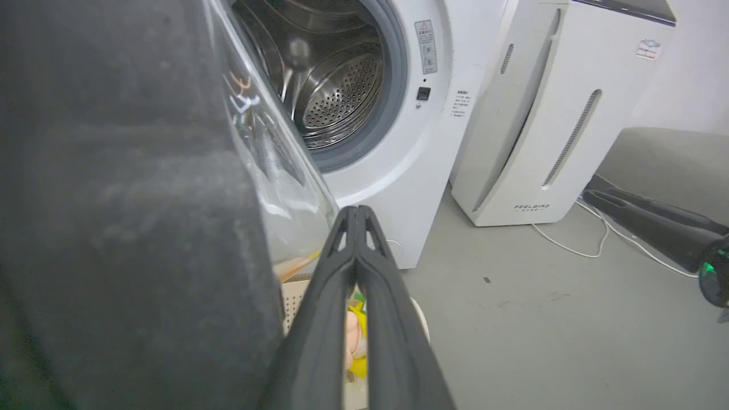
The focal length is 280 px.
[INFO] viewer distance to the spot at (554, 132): 0.77 metres
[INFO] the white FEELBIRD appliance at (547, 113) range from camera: 0.72 metres
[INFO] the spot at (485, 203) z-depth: 0.92 metres
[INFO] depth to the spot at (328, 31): 0.73 metres
